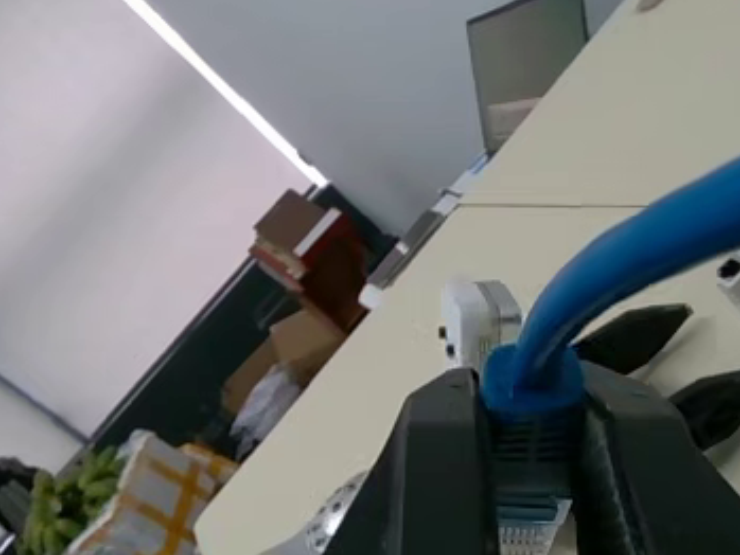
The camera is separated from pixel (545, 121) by 0.748 meters.
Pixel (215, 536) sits 0.732 meters from the camera.
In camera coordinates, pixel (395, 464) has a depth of 0.074 meters.
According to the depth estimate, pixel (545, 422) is 0.083 meters from the camera.
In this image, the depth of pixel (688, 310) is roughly 0.399 meters.
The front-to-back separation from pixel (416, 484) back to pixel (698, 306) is 0.331 meters.
